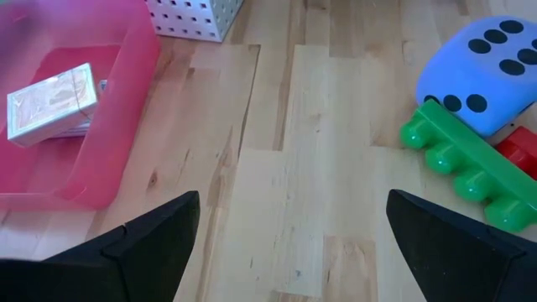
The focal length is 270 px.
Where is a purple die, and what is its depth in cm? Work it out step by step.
Location: (478, 79)
Edges: (462, 119), (514, 18)
Span in pixels = √((514 − 462)² + (119 − 18)²) = 114 px
Real span ≈ 9.3 cm
Distance = focal length × real span / span in pixels = 270 × 9.3 / 114 = 22.0 cm
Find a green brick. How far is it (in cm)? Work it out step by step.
Location: (491, 179)
Edges: (456, 190), (491, 146)
Span in pixels = √((491 − 456)² + (190 − 146)²) = 56 px
Real span ≈ 4.6 cm
Distance = focal length × real span / span in pixels = 270 × 4.6 / 56 = 22.2 cm
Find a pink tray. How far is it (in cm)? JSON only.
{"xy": [60, 33], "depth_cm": 36.7}
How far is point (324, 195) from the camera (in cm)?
25.2
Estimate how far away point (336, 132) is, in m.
0.28
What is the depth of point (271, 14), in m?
0.38
